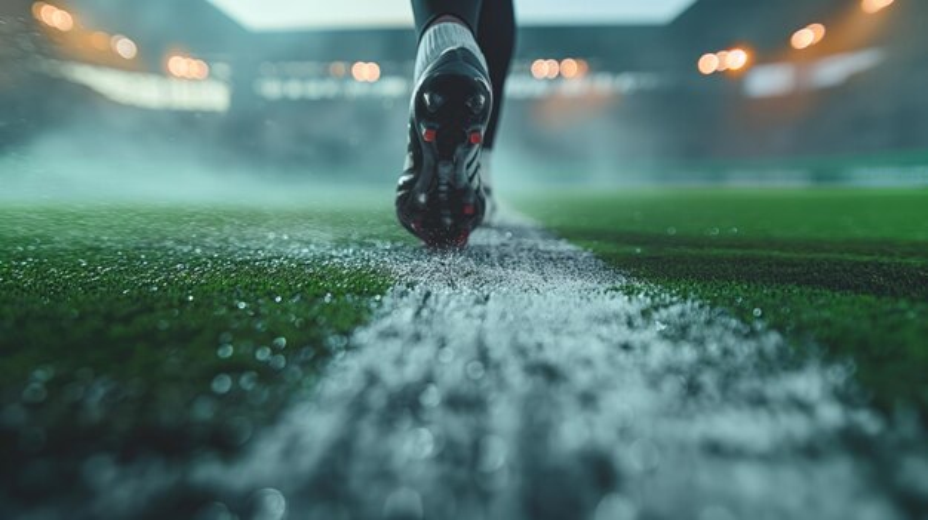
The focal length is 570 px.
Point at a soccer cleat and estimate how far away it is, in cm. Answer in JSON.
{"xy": [446, 151], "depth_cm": 73.2}
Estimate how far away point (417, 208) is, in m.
0.765
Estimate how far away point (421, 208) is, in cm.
76.0
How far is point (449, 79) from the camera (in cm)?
70.6
